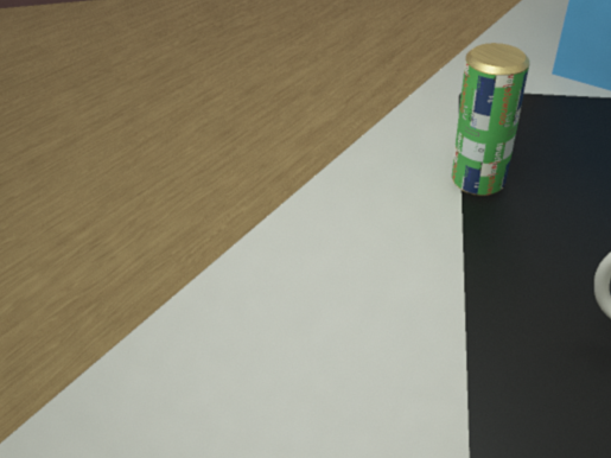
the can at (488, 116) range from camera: 0.45 meters.
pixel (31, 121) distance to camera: 2.27 meters.
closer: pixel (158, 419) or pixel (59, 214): Pixel (158, 419).
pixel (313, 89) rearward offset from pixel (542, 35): 1.56 meters.
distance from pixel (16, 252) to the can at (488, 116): 1.63 meters.
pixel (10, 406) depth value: 1.36 meters.
